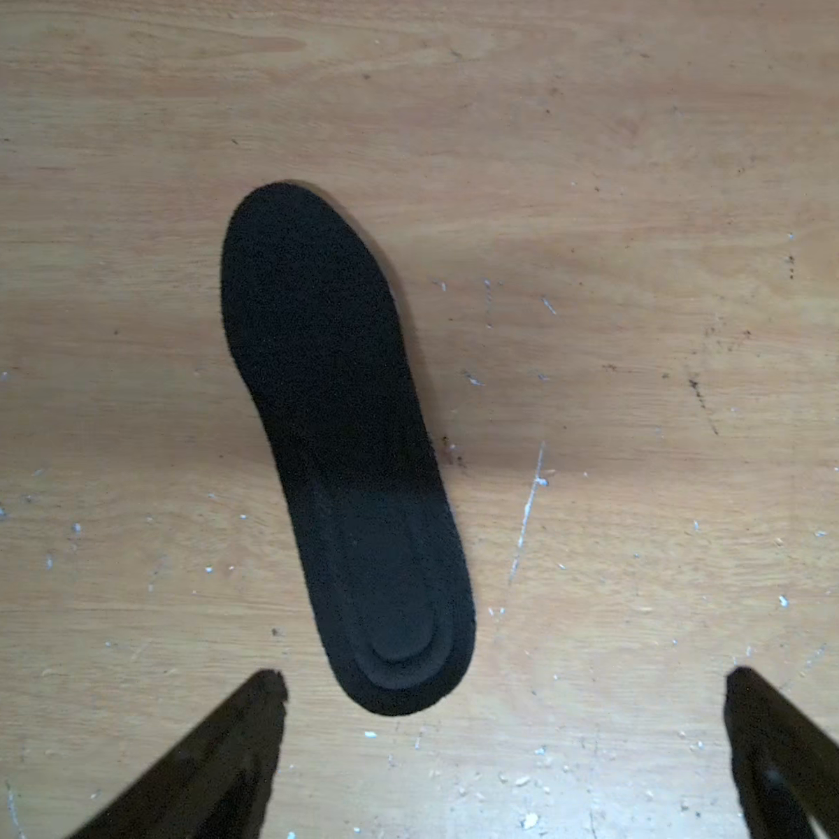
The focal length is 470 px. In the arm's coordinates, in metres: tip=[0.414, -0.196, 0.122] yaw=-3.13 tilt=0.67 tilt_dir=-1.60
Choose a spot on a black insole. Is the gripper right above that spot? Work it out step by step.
Black insole: at (342, 452)
Where the gripper would land: (481, 601)
Gap right in the image ≈ -0.063 m
Gap up in the image ≈ 0.061 m
Image right, in the arm's axes = (cos(yaw), sin(yaw)) = (cos(-3.13), sin(-3.13)) = (-1.000, -0.012)
Image up, in the arm's axes = (-sin(yaw), cos(yaw)) = (0.012, -1.000)
Move = gap right * image right + gap up * image up = -0.063 * (-1.000, -0.012) + 0.061 * (0.012, -1.000) = (0.064, -0.060) m
New position = tip + move = (0.414, -0.196) + (0.064, -0.060) = (0.478, -0.256) m
Length of the move = sqrt(0.064^2 + (-0.060)^2) = 0.088 m
Lined up (within 0.02 m)? 0.088 >= 0.02, so no
